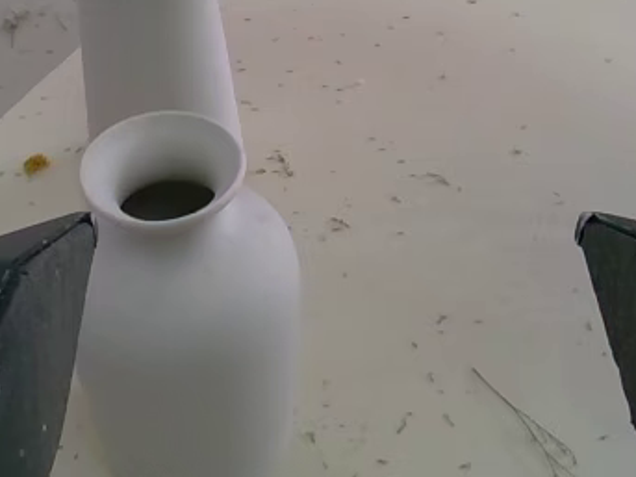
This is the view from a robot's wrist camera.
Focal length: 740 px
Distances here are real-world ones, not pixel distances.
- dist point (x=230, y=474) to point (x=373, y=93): 27.0 centimetres
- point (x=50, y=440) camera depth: 8.2 centimetres
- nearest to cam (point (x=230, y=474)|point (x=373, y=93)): point (x=230, y=474)
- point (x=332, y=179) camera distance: 40.0 centimetres
